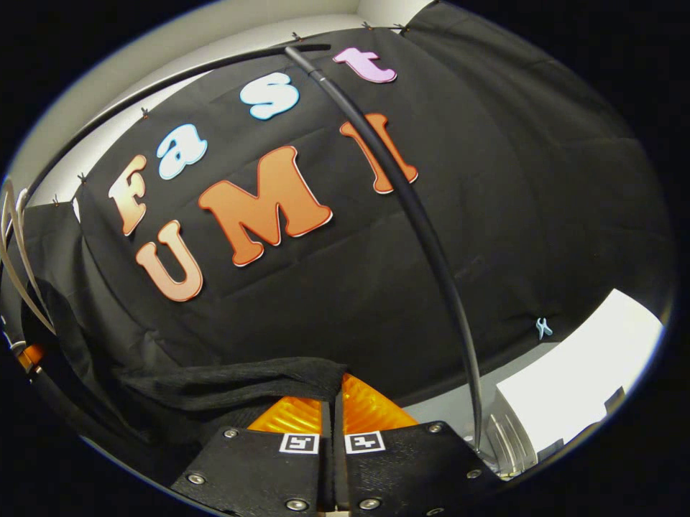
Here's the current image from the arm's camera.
### Which is farther away in this picture, the spot at pixel [411, 200] or the spot at pixel [168, 281]?
Between the spot at pixel [411, 200] and the spot at pixel [168, 281], the greater distance from the camera belongs to the spot at pixel [168, 281].

### Length of the straight line joining the spot at pixel [168, 281] and the spot at pixel [396, 308]? [metres]
The estimated distance from the spot at pixel [396, 308] to the spot at pixel [168, 281] is 0.908 metres.

### I need to know which is nearer the camera, the spot at pixel [327, 421] or the spot at pixel [139, 313].
The nearer to the camera, of the spot at pixel [327, 421] and the spot at pixel [139, 313], is the spot at pixel [327, 421].

### I'd like the distance from the camera to the spot at pixel [149, 156]. [metres]
The distance from the camera to the spot at pixel [149, 156] comes out to 0.589 metres.

